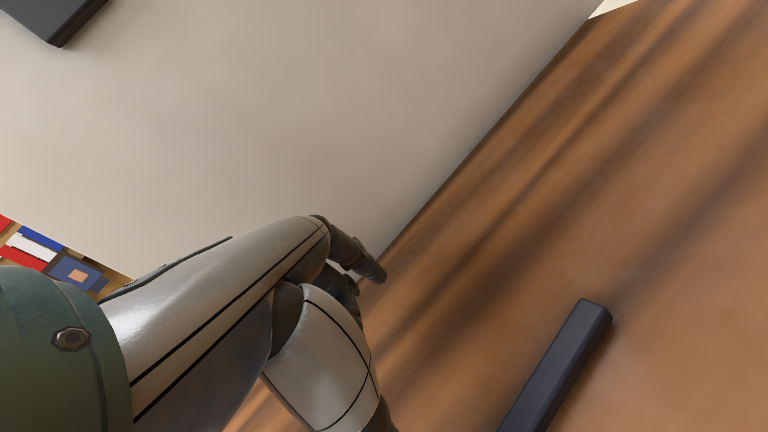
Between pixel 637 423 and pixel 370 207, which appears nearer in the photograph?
pixel 637 423

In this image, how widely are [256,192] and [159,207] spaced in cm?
6.9

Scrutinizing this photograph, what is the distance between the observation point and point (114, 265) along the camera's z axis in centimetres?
21.2

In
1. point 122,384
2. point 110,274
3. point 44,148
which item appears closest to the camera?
point 122,384

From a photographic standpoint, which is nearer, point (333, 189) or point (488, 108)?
point (333, 189)

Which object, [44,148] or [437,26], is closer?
[44,148]

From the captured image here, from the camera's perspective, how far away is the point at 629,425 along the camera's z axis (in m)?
0.10

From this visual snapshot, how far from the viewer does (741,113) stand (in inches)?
5.48

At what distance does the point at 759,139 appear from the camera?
0.13m

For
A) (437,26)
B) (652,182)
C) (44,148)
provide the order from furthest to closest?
1. (437,26)
2. (44,148)
3. (652,182)

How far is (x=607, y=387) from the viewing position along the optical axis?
11.0cm

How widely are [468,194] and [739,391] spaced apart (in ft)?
0.60

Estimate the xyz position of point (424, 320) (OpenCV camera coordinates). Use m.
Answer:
(0.028, 0.073, 0.195)

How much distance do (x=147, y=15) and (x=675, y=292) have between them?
0.33m

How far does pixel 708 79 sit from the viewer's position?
163mm

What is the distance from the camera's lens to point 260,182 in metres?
0.23

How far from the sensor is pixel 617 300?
0.13 m

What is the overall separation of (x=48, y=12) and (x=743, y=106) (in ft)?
1.25

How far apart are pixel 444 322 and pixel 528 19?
0.989ft

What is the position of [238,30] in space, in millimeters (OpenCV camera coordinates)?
(-105, -134, 202)

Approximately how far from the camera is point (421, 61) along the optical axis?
253 mm

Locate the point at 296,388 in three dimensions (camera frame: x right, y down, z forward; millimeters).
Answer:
(-23, 46, 74)

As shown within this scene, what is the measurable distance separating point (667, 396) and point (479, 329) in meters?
0.08
